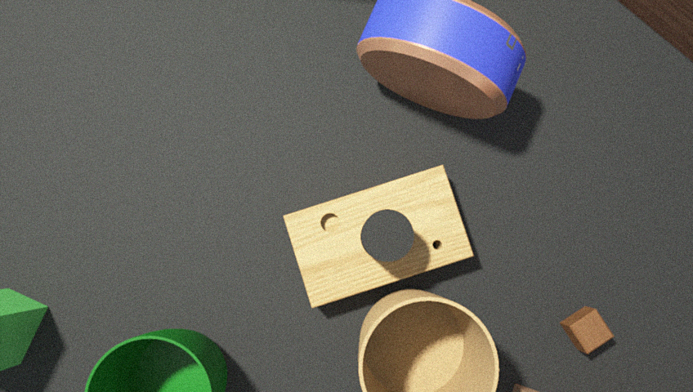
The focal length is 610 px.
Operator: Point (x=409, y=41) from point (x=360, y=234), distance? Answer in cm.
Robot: 10.2
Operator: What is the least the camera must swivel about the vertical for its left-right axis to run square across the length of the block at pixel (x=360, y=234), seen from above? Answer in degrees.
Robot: 76
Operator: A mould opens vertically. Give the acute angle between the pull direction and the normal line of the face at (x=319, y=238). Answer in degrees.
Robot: 0
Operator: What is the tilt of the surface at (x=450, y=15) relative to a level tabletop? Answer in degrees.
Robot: 4
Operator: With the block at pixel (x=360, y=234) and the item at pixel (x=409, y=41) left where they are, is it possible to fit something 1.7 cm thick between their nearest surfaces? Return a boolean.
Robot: True
